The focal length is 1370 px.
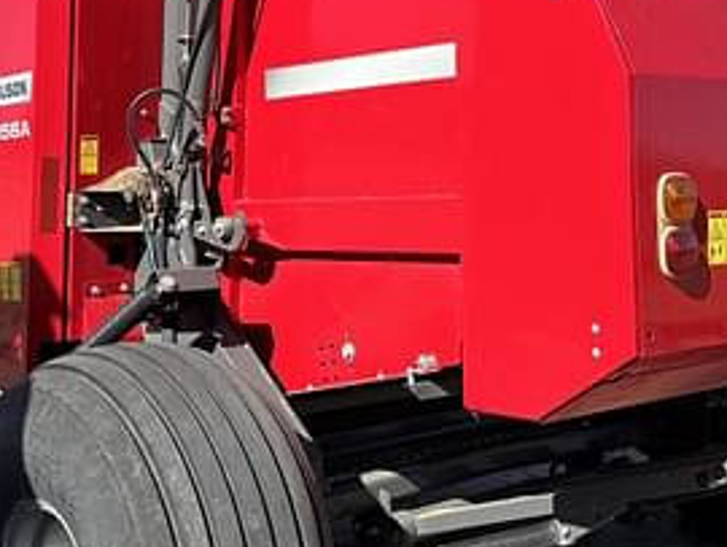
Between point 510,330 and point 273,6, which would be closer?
point 510,330

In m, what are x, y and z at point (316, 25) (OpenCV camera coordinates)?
(-0.13, -0.66, 3.63)

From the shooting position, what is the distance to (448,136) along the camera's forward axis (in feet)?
10.6

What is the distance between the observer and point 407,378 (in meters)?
3.42

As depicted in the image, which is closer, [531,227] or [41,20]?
[531,227]

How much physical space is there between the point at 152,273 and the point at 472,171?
1241 millimetres

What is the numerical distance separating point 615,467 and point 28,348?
5.68ft

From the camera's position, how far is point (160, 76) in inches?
160

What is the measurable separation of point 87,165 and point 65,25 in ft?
1.33

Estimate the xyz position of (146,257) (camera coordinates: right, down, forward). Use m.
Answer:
(-0.62, -0.05, 3.97)

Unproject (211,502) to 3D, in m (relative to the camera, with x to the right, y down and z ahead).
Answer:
(-0.33, 0.50, 3.11)

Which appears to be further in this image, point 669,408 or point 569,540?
point 669,408

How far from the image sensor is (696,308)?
9.39 ft

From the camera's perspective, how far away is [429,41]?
3309 millimetres

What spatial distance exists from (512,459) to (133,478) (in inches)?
48.6

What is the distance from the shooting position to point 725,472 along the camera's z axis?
3.39m

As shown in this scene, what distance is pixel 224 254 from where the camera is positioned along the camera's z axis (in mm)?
3916

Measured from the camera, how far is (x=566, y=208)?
2.83 meters

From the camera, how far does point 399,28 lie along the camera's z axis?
340cm

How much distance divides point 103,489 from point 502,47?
4.44 feet

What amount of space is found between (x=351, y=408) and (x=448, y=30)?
56.6 inches
